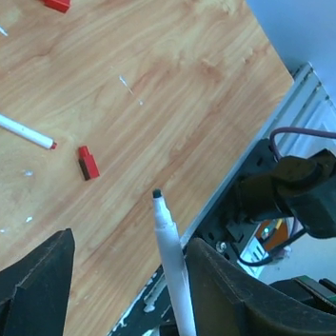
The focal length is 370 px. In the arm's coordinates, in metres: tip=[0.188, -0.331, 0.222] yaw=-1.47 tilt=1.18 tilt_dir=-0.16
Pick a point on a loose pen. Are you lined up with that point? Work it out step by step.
Loose pen: at (11, 127)
Where the gripper would land if it went straight down: (2, 258)
Gap right in the image ≈ -0.006 m, ignoring height (the point only appears right of the landing spot because of the viewpoint)
Gap up in the image ≈ 0.117 m
Image right, in the arm's axes = (cos(yaw), sin(yaw)) = (cos(-1.47), sin(-1.47)) = (0.101, -0.995)
Image up, in the arm's axes = (-sin(yaw), cos(yaw)) = (0.995, 0.101)
Move = gap right × image right + gap up × image up = -0.006 × (0.101, -0.995) + 0.117 × (0.995, 0.101) = (0.116, 0.018) m
Target = tip + move = (0.188, -0.331) + (0.116, 0.018) = (0.304, -0.313) m
Length of the move = √(0.116² + 0.018²) = 0.117 m
Lined up (within 0.02 m)? 0.117 ≥ 0.02, so no
